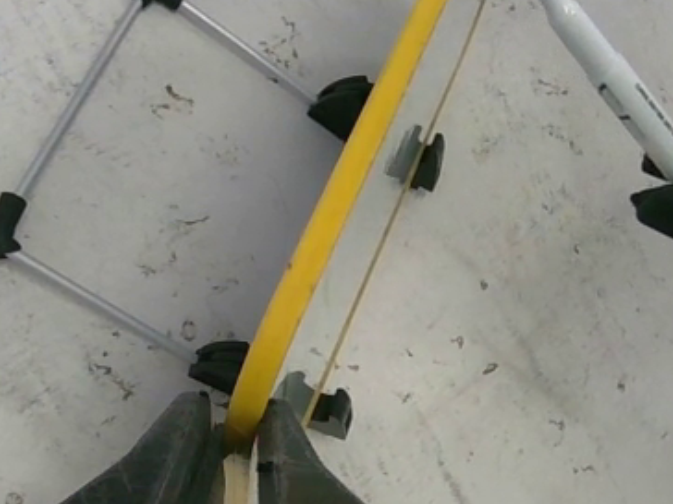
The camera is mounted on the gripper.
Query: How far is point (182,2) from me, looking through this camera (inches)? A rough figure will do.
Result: ~15 inches
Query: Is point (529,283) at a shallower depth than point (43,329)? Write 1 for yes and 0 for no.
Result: 0
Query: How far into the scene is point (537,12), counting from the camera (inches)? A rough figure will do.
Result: ~20 inches
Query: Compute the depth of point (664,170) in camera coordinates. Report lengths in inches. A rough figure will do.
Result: ~10 inches
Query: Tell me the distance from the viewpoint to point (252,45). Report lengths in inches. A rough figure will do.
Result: ~16 inches
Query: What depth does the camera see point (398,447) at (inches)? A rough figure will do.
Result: ~15 inches
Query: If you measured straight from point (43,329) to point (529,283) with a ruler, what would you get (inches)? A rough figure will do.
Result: ~10 inches
